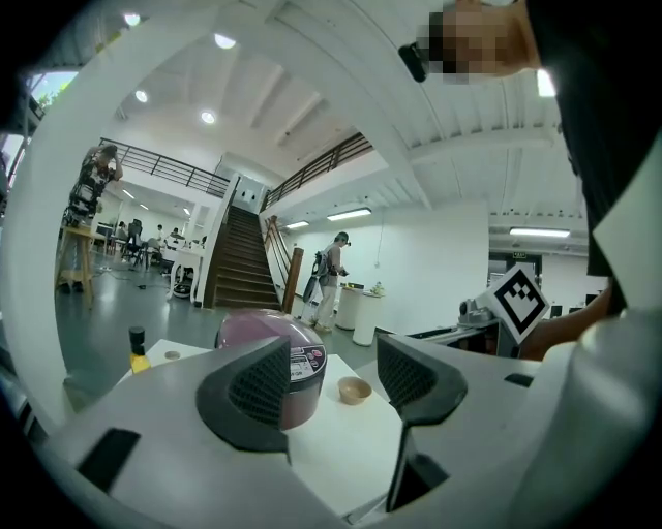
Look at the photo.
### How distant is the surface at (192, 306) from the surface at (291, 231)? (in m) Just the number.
4.64

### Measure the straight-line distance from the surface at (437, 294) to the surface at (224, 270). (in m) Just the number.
3.84

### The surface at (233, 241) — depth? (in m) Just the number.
3.62

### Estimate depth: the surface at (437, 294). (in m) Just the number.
2.19

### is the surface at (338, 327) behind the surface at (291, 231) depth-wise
no

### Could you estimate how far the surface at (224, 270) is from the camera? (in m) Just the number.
2.71

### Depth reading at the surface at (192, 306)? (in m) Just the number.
1.76

